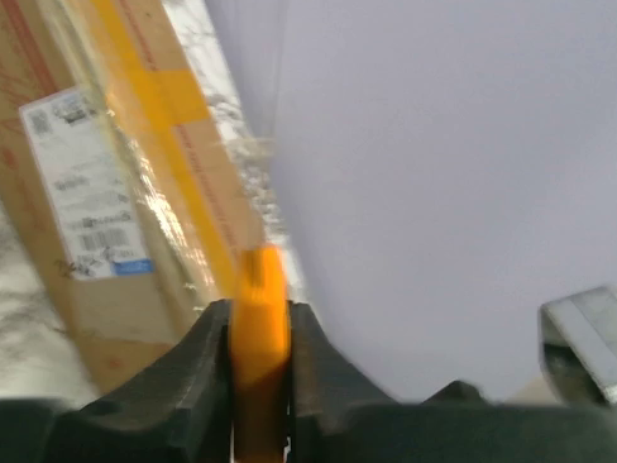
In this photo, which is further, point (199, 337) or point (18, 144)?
point (18, 144)

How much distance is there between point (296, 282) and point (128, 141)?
0.480 meters

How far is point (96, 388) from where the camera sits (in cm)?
39.6

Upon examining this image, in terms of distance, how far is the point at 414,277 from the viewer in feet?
2.457

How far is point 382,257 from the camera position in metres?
0.763

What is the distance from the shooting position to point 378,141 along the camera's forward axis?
0.746 meters

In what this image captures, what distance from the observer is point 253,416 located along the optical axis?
10.4cm

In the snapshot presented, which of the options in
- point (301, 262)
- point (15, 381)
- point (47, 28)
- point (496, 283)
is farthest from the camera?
point (301, 262)

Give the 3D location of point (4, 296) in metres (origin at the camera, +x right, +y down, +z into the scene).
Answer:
(-0.228, 0.049, 0.357)

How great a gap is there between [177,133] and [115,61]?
0.214 feet

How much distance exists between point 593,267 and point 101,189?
610 mm

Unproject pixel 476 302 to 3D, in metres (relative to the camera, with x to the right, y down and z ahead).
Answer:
(0.240, 0.103, 0.719)

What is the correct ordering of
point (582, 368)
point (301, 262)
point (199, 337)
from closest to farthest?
point (199, 337) < point (582, 368) < point (301, 262)

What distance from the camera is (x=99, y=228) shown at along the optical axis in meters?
0.344

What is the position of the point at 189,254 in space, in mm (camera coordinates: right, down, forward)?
(-82, 16, 337)

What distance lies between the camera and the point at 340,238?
0.785 metres

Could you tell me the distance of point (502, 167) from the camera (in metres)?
0.685

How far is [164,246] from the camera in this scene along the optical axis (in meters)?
0.329

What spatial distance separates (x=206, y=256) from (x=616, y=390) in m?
0.269

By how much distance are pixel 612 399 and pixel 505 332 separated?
0.611 metres

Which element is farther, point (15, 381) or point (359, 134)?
point (359, 134)

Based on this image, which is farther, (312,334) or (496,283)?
(496,283)

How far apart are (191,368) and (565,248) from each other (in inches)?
26.81
